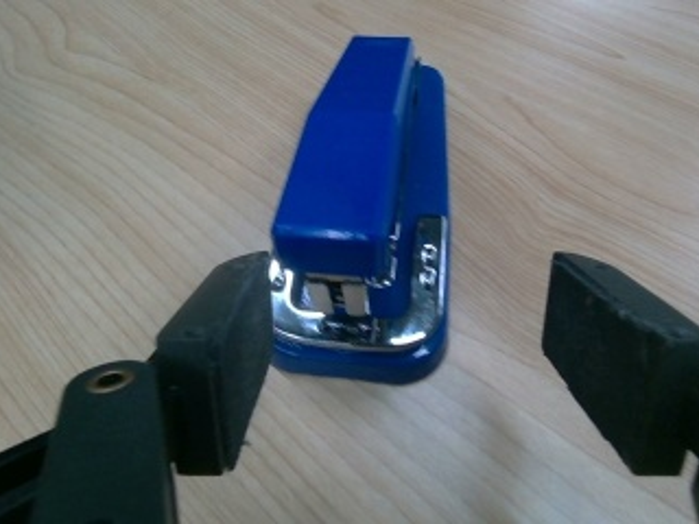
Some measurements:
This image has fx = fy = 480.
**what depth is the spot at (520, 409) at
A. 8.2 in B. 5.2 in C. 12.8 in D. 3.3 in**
B

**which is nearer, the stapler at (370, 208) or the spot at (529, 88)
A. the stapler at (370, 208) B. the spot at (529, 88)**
A

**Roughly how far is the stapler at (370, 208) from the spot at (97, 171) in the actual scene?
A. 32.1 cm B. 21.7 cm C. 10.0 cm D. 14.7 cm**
D

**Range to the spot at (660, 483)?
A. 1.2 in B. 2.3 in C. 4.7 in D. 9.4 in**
C

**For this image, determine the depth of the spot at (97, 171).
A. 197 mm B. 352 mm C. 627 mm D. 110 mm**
A

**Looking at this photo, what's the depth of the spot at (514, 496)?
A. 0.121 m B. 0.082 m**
A

